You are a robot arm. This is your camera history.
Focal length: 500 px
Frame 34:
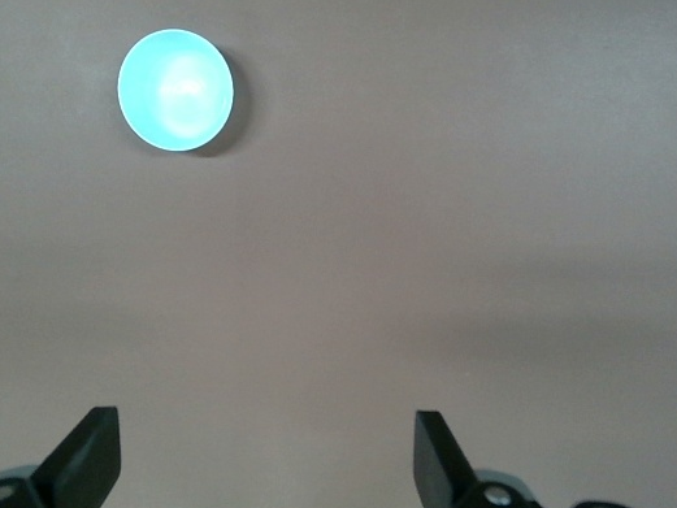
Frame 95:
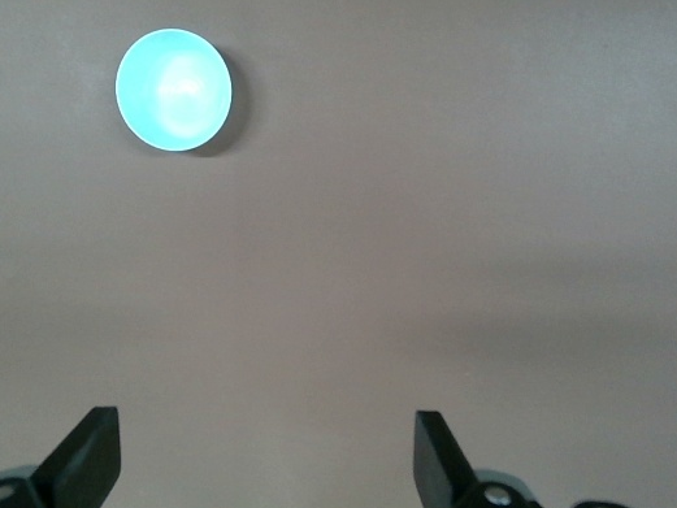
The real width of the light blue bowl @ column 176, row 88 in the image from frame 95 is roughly 12.1 centimeters.
